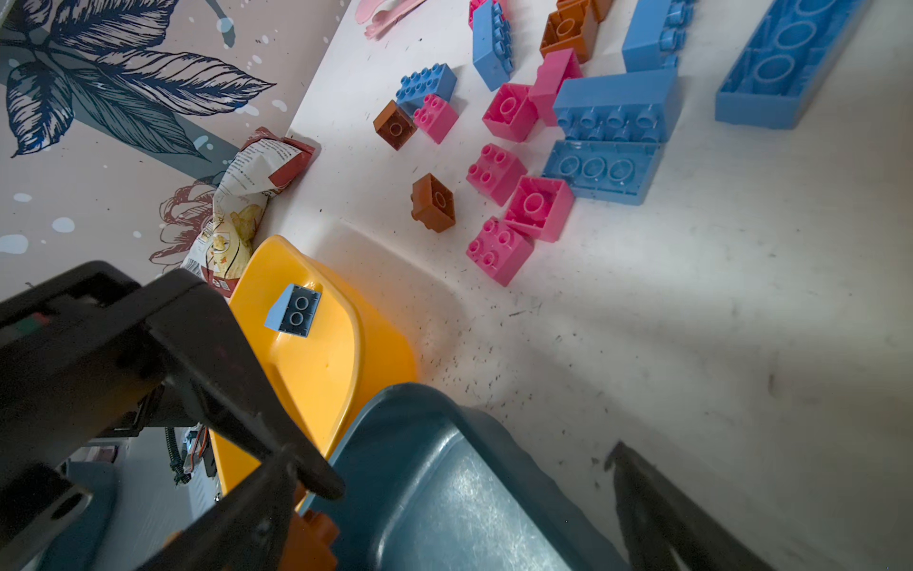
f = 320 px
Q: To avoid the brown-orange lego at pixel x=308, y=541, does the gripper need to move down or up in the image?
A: up
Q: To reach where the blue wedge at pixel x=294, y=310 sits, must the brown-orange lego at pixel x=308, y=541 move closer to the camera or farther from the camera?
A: farther
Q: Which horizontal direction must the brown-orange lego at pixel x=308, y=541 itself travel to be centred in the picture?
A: right
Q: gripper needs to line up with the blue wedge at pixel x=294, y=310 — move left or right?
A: left
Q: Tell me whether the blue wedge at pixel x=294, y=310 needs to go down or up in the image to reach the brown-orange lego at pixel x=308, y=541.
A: down
